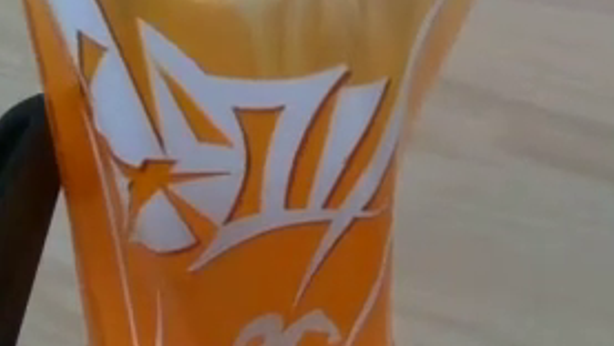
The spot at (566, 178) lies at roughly 288 millimetres from the camera.
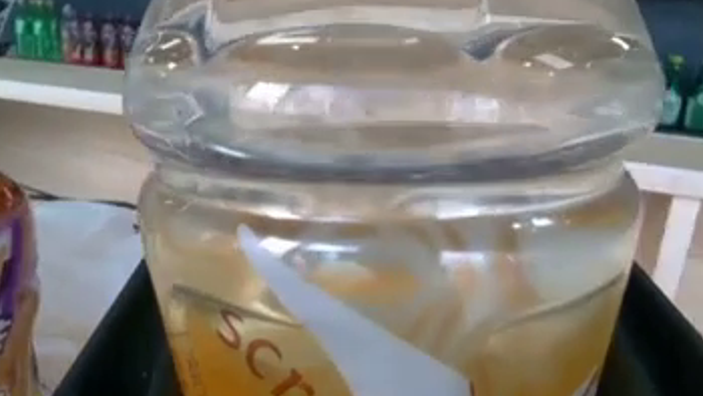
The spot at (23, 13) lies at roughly 2125 millimetres from the camera.
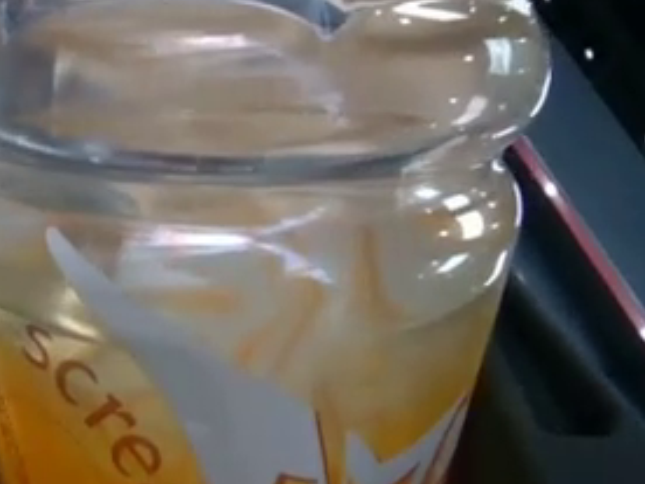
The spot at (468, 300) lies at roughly 84 millimetres from the camera.
